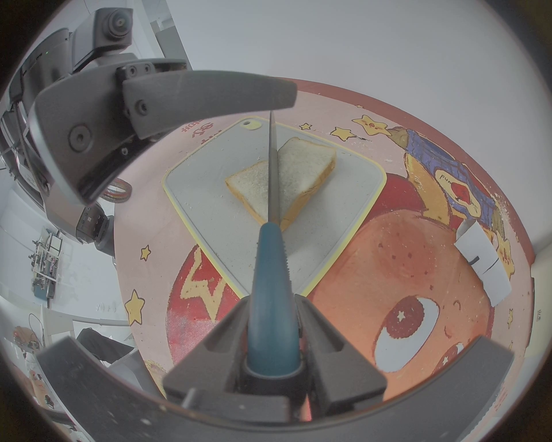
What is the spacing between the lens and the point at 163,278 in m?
0.129

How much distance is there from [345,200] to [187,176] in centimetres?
20.8

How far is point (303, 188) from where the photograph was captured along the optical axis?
126mm

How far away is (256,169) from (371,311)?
16.7 cm

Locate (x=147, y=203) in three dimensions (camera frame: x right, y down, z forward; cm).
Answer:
(-19.9, -2.7, 18.8)

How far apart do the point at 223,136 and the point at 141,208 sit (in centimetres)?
18.1

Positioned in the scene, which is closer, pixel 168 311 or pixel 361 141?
pixel 168 311

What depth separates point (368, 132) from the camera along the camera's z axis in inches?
7.44

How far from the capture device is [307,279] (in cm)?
10.9

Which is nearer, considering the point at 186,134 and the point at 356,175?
the point at 356,175

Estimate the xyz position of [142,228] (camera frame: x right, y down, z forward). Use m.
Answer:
(-0.186, 0.010, 0.167)

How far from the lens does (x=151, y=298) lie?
12.0 cm

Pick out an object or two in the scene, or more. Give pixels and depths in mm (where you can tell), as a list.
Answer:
- long grey-bladed knife (271, 231)
- tan crust (311, 192): 131 mm
- small white folded card (483, 258)

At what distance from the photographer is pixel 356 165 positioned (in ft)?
0.510

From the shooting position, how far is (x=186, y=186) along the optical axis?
0.595 ft

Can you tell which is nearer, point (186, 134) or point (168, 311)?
point (168, 311)

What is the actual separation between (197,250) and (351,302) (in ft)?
0.476

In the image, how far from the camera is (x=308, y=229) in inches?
5.07
